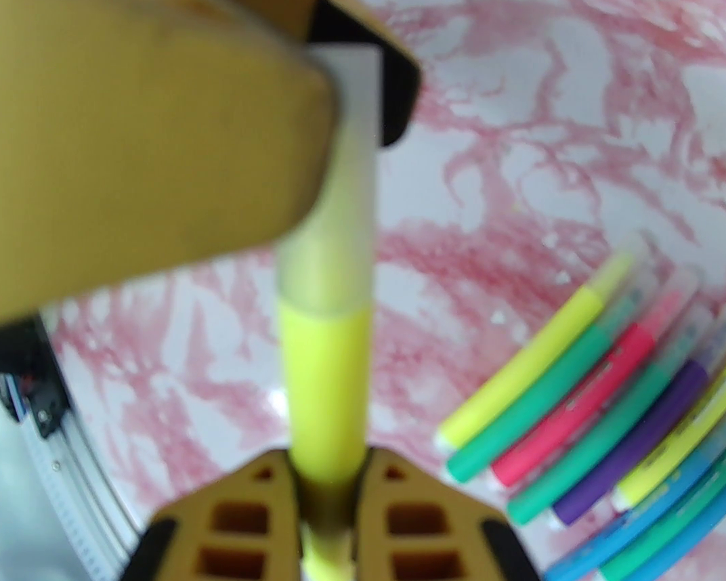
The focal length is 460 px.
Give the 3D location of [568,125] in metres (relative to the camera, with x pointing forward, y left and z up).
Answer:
(0.207, -0.109, 0.083)

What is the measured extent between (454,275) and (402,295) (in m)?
0.028

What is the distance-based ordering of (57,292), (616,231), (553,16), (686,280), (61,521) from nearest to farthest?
1. (57,292)
2. (686,280)
3. (616,231)
4. (553,16)
5. (61,521)

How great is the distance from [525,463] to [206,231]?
18.4 centimetres

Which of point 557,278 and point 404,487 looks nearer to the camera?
point 404,487

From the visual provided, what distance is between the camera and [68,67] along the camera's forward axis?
0.071 feet

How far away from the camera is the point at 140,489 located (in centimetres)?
28.2

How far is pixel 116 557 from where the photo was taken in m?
0.283

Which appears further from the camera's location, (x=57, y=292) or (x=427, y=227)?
(x=427, y=227)

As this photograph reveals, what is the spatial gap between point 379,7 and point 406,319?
8.49 inches

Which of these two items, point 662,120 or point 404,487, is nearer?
point 404,487

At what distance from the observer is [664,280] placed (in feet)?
0.569

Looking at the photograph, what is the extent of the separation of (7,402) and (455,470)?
50.3 centimetres

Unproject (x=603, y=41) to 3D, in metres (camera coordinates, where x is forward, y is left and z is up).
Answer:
(0.203, -0.144, 0.140)

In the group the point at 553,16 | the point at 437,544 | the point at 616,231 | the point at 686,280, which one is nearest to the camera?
the point at 437,544

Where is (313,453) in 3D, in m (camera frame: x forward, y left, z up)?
(0.076, 0.008, -0.029)

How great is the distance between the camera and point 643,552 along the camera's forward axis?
0.470 ft

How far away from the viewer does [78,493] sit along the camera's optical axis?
314 millimetres

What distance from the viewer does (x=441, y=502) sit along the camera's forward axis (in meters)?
0.071

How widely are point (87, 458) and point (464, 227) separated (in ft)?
1.141

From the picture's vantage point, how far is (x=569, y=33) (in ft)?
0.696

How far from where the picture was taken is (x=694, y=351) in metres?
0.155

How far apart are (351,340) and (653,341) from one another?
0.164 meters
